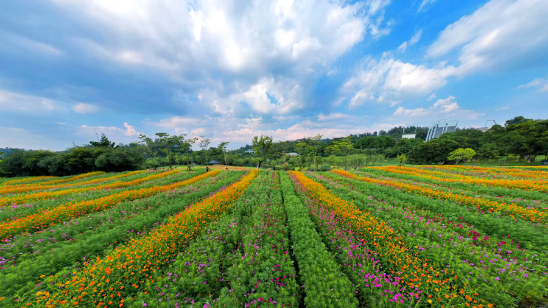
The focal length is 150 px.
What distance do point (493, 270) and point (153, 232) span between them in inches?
458

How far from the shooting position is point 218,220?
7.94m

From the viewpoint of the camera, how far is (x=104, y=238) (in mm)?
6012

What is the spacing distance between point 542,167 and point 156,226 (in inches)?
1793

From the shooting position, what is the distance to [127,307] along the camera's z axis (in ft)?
11.5

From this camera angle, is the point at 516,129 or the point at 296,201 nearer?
the point at 296,201

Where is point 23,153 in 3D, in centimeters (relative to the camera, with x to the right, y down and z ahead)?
(-4922, -18, 2964)

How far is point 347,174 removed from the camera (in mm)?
22719

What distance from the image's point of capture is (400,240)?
223 inches

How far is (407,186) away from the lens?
12539 millimetres

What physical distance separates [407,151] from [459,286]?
81335 millimetres

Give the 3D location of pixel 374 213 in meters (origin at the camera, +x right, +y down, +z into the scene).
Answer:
(5.40, 3.18, 8.09)

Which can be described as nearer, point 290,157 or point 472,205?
point 472,205

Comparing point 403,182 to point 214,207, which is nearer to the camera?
point 214,207

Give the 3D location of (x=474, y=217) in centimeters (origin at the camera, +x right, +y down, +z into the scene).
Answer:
(891, 284, 672)

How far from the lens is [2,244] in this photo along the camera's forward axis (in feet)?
18.9

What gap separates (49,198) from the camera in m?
11.4

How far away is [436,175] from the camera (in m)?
18.7

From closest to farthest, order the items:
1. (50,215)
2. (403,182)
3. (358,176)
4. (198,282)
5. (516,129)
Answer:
(198,282)
(50,215)
(403,182)
(358,176)
(516,129)

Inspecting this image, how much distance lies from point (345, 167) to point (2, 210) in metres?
47.4

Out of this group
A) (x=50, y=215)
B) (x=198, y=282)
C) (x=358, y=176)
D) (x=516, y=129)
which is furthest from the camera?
(x=516, y=129)

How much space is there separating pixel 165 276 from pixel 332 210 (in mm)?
7898

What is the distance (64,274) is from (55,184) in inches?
969
